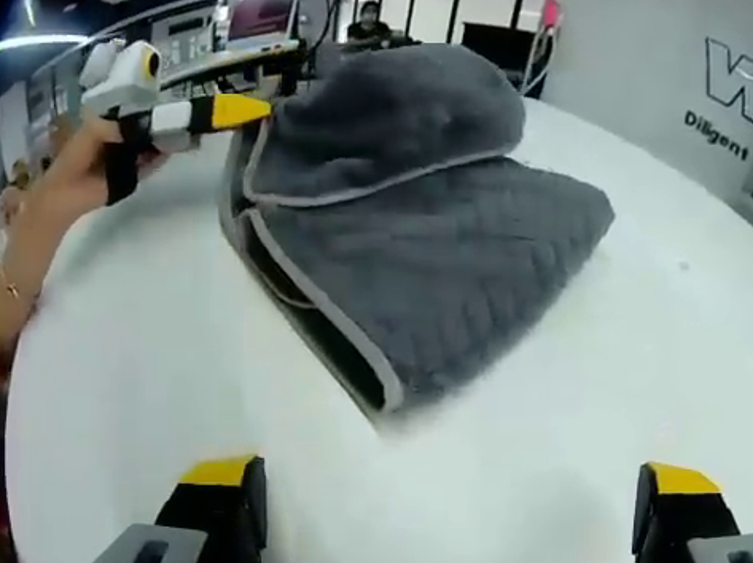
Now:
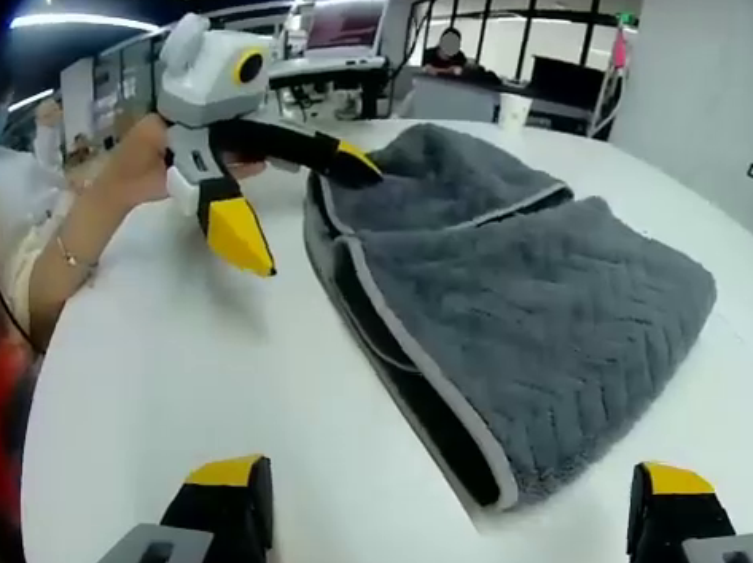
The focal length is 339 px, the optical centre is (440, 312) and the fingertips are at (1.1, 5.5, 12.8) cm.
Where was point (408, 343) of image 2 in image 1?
[305, 285]
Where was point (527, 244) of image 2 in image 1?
[414, 182]
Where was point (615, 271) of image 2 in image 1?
[500, 198]
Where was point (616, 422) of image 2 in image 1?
[504, 326]
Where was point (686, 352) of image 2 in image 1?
[580, 263]
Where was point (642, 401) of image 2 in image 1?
[531, 307]
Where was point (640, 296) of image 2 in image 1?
[525, 217]
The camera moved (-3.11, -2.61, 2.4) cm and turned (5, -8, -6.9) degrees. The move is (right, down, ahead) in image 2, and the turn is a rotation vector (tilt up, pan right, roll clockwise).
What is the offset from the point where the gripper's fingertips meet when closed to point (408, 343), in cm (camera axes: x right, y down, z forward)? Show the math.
Match in image 1: (305, 285)
Lens distortion: too large to triangulate
Estimated depth ~ 14.2 cm
Right of the camera = (x - centre x) * depth / focal length = (408 - 440) * 14.2 / 339 = -1.3 cm
Down from the camera = (y - centre y) * depth / focal length = (343 - 312) * 14.2 / 339 = 1.3 cm
From the fingertips = (right, down, depth) - fingertips = (-1.3, 1.3, 14.2) - (1.1, 5.5, 12.8) = (-2.4, -4.2, 1.4) cm
Would closing now pinch that exact spot? no
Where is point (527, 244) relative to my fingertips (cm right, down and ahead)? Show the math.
Match in image 1: (414, 182)
Lens distortion: small
Without the rotation = (414, 182) rotated by (-5, 8, 6.9) degrees = (475, 215)
Disparity in x = 475 - 527 = -52 px
Pixels from centre = 475 - 440 = 35 px
Depth = (focal length * move right - pixels from centre * move ahead) / disparity = (339 * (-3.11) - 35 * 2.4) / (-52) = (-1054.29 - 84) / (-52) = -1138.29 / (-52) = 21.9 cm
Right of the camera ~ 5.9 cm
Down from the camera ~ -4.6 cm
From the fingertips = (right, down, depth) - fingertips = (5.9, -4.6, 21.9) - (1.1, 5.5, 12.8) = (4.8, -10.1, 9.1) cm
Would closing now pinch that exact spot? no
